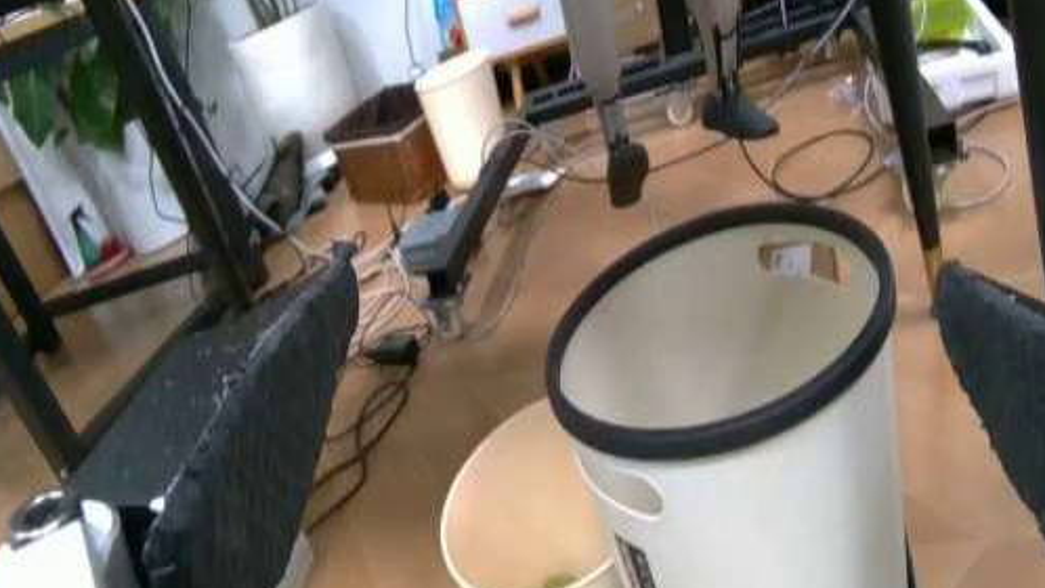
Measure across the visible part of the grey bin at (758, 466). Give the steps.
Actual size ~ 17.8 cm
Opposite edges: (587, 479), (899, 457)
Size in the image = sqrt((899 - 587)**2 + (479 - 457)**2) = 313 px
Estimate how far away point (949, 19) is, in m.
1.63
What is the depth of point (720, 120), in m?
1.30
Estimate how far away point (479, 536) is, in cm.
70.7
